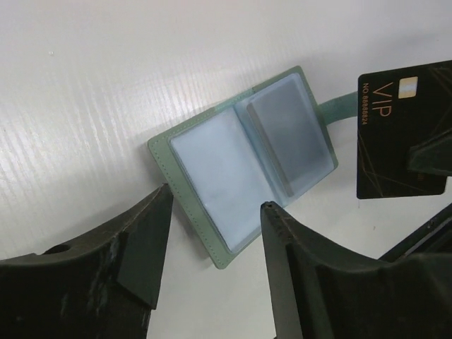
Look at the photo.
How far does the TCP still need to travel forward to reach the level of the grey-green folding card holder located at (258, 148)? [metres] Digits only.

0.075

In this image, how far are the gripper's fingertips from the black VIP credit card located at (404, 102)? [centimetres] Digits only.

12.3

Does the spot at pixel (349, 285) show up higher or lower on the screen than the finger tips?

lower

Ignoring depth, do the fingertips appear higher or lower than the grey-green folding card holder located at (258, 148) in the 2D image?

lower

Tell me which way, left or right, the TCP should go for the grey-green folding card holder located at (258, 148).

right

